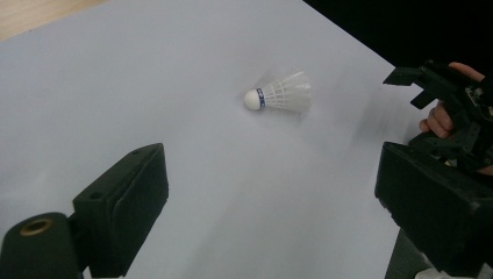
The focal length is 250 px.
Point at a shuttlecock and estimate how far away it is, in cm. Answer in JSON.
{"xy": [279, 95], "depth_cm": 31.8}
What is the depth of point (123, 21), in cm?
33.6
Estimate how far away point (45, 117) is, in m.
0.25
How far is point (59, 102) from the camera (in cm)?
26.5
